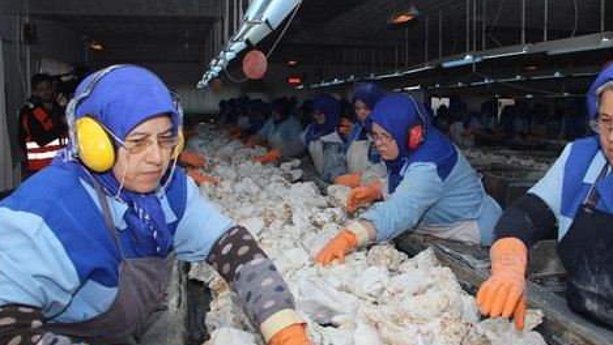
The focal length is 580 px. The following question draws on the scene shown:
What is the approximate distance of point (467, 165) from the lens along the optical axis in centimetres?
357

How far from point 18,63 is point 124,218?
30.2ft

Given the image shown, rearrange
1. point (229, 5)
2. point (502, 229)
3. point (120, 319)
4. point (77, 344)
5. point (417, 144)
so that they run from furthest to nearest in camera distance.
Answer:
point (229, 5)
point (417, 144)
point (502, 229)
point (120, 319)
point (77, 344)

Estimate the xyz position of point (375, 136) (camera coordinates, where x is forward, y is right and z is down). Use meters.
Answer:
(3.45, 0.41, -0.21)

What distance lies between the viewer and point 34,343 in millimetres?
1407

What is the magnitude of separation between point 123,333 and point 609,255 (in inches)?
65.4

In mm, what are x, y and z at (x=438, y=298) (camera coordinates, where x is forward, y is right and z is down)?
(1991, 459, 438)

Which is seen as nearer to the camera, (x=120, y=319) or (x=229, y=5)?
(x=120, y=319)

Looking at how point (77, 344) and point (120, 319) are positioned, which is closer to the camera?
point (77, 344)

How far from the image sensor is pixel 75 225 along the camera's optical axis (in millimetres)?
1531

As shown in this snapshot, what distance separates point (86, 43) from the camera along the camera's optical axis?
677 inches

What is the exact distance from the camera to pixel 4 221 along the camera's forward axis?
4.73ft

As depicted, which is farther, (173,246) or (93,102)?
(173,246)

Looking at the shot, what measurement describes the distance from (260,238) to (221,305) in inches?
36.7

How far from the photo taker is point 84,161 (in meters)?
1.58

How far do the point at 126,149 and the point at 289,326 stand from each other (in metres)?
0.68

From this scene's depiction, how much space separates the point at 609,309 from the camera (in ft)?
6.69

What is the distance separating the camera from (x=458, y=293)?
2105 millimetres

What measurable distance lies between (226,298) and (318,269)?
47 centimetres

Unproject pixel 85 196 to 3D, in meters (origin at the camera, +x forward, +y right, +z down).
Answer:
(1.61, -0.59, 0.07)

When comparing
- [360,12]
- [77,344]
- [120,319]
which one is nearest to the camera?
[77,344]

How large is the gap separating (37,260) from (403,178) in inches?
93.7

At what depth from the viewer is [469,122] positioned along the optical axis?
55.9 ft
